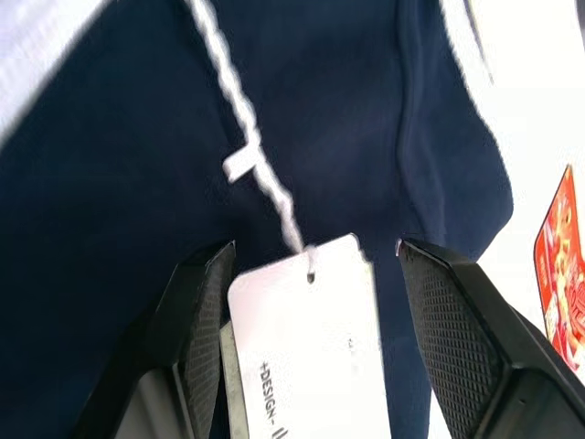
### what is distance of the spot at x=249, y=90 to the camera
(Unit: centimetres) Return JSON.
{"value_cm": 10.9}

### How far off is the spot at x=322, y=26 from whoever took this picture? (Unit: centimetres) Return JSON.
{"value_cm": 11.9}

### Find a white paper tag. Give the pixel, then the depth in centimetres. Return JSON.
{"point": [307, 347], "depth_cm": 10.5}

